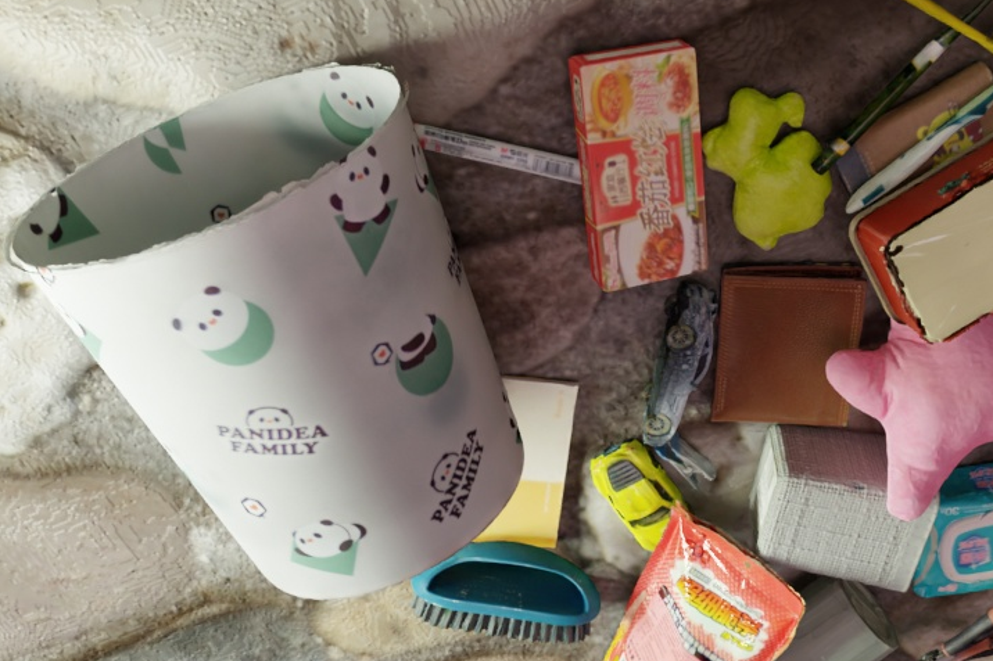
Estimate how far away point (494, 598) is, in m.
0.929
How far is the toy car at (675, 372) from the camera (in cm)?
87.7
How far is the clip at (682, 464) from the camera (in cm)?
93.2
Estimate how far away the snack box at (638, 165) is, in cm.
80.9
